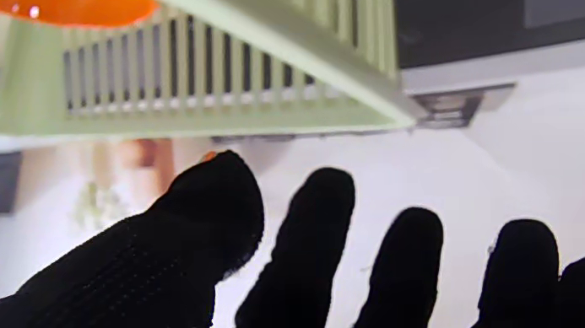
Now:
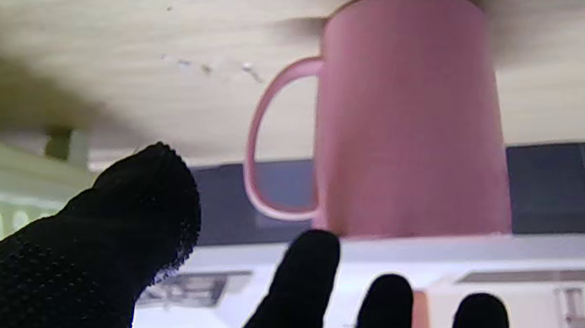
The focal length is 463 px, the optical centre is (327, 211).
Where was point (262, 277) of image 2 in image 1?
[528, 89]
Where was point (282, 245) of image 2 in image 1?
[558, 45]
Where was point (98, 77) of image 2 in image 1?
out of view
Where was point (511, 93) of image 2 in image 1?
out of view
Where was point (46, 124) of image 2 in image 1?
out of view
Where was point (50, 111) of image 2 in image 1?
out of view
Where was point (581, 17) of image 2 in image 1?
out of view
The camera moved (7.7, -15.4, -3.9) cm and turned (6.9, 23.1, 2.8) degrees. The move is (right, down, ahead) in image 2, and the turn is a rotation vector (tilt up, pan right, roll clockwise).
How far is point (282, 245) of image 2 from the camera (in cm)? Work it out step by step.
In image 1: (558, 45)
Lens distortion: small
With the camera's turn undone = (558, 45) rotated by (-6.9, -23.1, -2.8) degrees = (345, 114)
Parallax in y = 114 - 245 = -131 px
Pixels from centre = 114 - 211 = -97 px
Depth = (focal length × move down - pixels from centre × move ahead) / parallax = (463 × (-15.4) - (-97) × (-3.9)) / (-131) = (-7130.2 - 378.3) / (-131) = -7508.5 / (-131) = 57.3 cm
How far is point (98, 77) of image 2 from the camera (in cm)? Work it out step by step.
In image 1: out of view, so can't triangulate
Depth ≈ 24.1 cm
